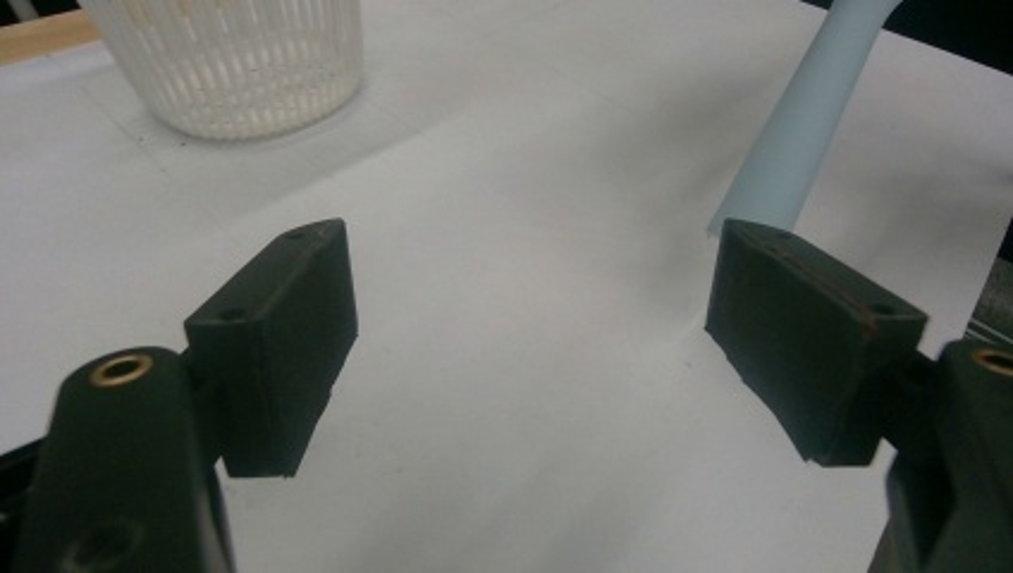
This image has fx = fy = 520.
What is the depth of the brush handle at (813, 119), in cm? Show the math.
Actual span ≈ 2.4 cm
Opposite edges: (779, 101), (836, 132)
Span in the image = sqrt((836 - 779)^2 + (132 - 101)^2) = 65 px
Distance = focal length * actual span / span in the image = 520 * 2.4 / 65 = 19.2 cm
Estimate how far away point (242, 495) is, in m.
0.174
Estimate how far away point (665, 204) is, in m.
0.286
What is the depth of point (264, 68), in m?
0.259
